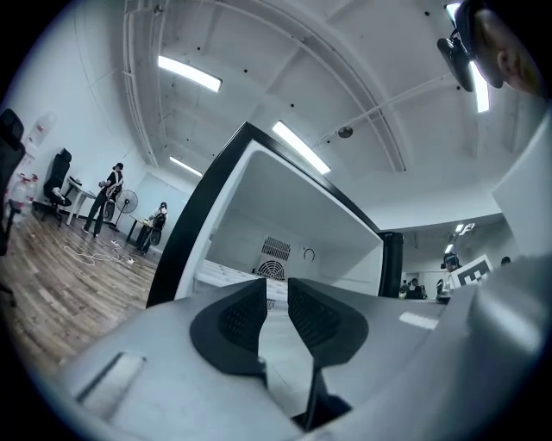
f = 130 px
Find how much deeper point 328,168 is than point 318,276 in this image. (Unit: feet) Format: JSON

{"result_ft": 5.4}

Which is the more distant of point 321,137 and point 258,187? Format: JSON

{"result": "point 321,137"}

Is the separation between point 385,207 and the camera under 10 ft? Format: JSON

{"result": true}

In this picture, how far from the camera is point 384,204, in feet? Format: JSON

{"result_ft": 7.1}

I need the actual distance from point 385,207 to point 328,168, not the on-screen one. (Unit: feet) Format: JSON

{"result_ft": 4.6}

How far away from the viewer does point 378,214 sit, in feet? Format: JSON

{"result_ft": 7.2}

